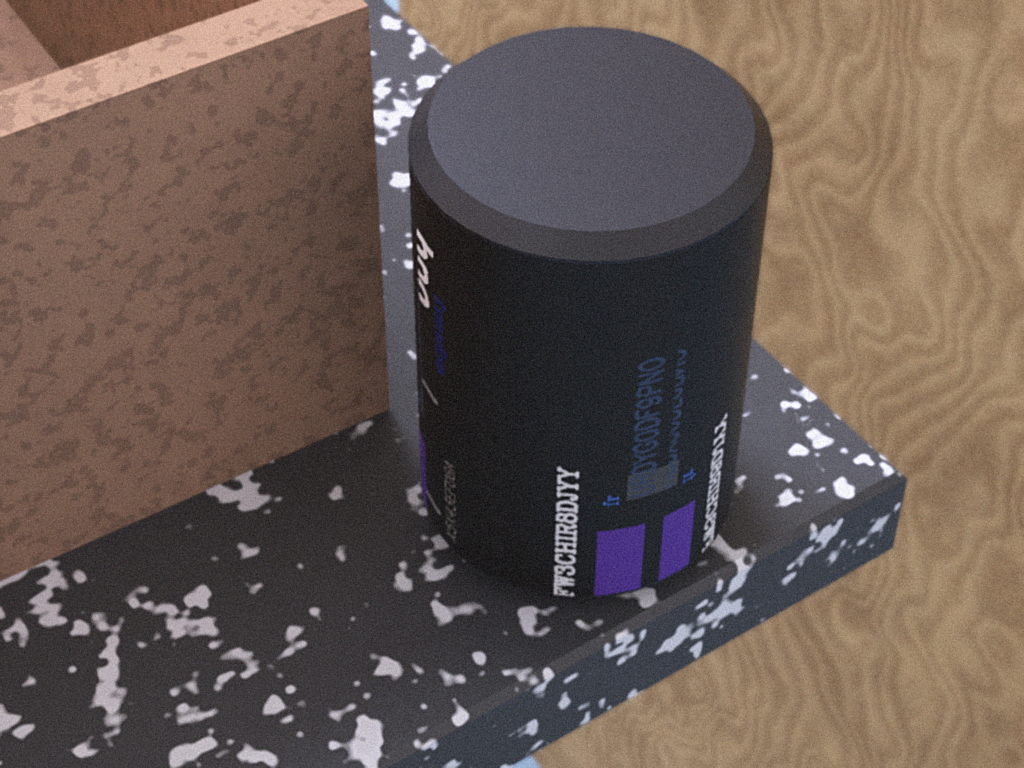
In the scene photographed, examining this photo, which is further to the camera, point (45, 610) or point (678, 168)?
point (45, 610)

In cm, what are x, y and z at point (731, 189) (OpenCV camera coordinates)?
(4.3, -3.8, 40.9)

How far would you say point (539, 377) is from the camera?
0.42 meters

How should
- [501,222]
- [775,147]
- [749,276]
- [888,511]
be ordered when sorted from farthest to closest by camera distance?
[775,147] → [888,511] → [749,276] → [501,222]

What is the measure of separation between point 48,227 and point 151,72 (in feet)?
0.12

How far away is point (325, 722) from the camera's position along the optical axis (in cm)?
45.3

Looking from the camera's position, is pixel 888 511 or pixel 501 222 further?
pixel 888 511

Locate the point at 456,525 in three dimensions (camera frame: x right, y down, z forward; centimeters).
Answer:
(-1.3, 3.2, 47.4)

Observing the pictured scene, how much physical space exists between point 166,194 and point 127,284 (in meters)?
0.02

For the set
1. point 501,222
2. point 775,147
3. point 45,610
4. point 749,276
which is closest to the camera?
point 501,222

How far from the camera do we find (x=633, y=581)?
1.544 ft

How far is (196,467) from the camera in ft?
1.62

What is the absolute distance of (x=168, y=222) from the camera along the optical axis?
1.445 ft

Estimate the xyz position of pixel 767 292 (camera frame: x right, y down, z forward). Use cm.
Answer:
(12.4, -4.4, 101.8)

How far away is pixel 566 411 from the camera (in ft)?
1.41

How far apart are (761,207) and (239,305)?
0.12m

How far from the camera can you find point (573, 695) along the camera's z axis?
475 millimetres

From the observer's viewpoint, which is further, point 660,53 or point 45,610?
point 45,610

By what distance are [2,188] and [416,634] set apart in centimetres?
13.6

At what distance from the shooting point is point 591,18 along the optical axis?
41.44 inches

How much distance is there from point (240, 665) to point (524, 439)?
84mm

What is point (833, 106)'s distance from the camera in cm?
91.0
